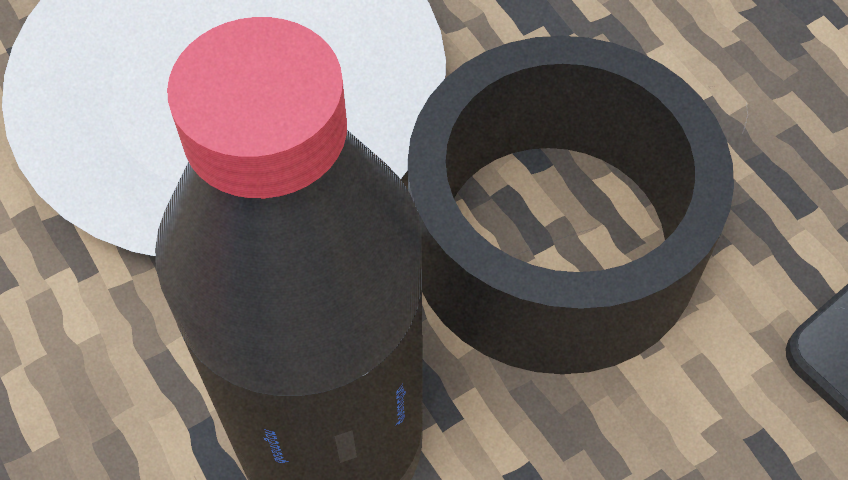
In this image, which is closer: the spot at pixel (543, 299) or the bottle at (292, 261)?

the bottle at (292, 261)

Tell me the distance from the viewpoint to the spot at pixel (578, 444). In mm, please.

343 mm

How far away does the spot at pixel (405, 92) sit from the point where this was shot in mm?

395 mm

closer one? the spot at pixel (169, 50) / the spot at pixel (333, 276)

the spot at pixel (333, 276)

